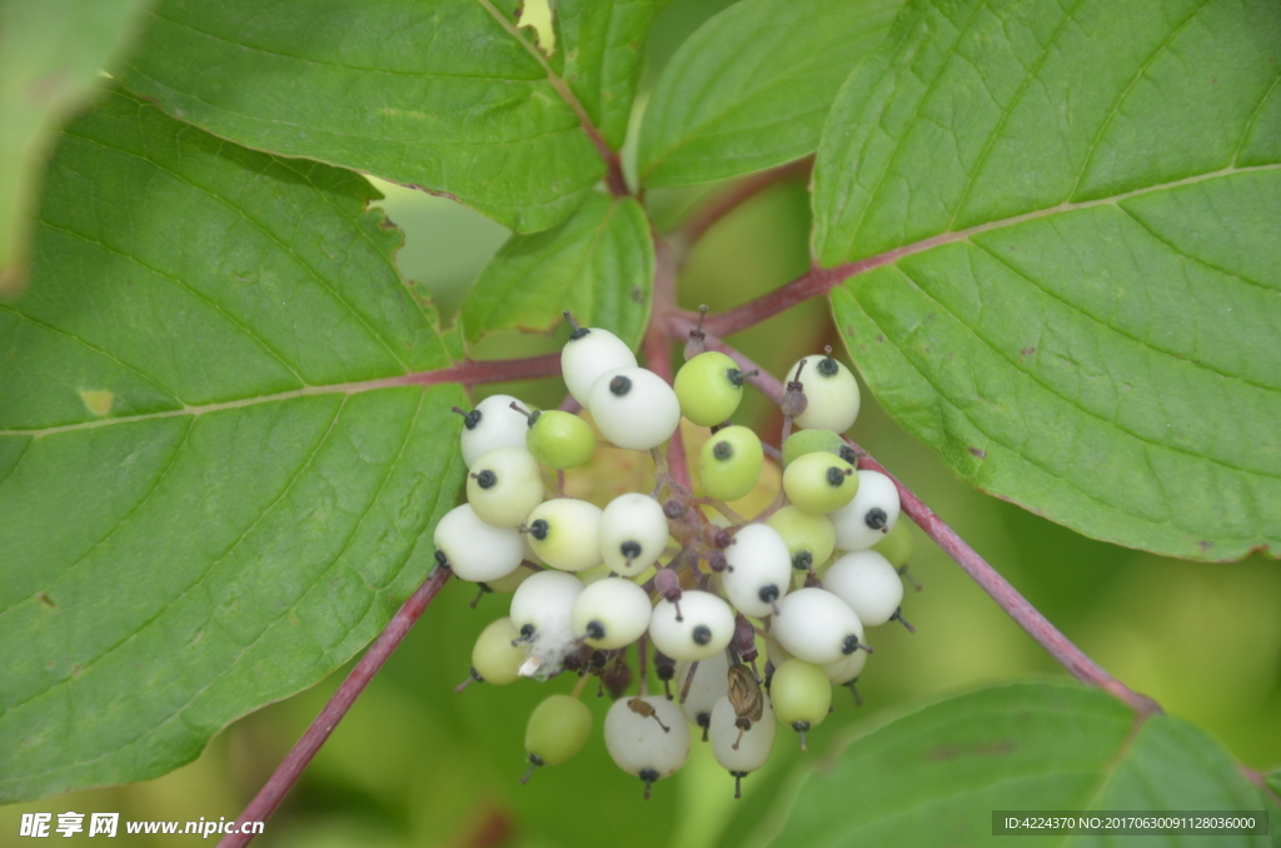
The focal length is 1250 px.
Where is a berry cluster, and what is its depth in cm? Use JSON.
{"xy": [677, 559], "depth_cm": 10.6}
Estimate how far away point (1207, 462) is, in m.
0.12
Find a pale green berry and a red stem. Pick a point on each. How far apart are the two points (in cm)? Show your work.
Pale green berry: pixel (816, 627), depth ≈ 10.2 cm
Red stem: pixel (963, 558), depth ≈ 11.1 cm
Offset across the image ≈ 1.5 cm
Depth offset = 11.1 − 10.2 = 0.9 cm
Total distance = √(offset across the image² + depth offset²) = √(1.5² + 0.9²) = 1.7 cm
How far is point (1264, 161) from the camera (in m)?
0.12
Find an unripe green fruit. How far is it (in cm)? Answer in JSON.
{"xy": [820, 483], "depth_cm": 10.0}
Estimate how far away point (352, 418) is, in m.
0.12
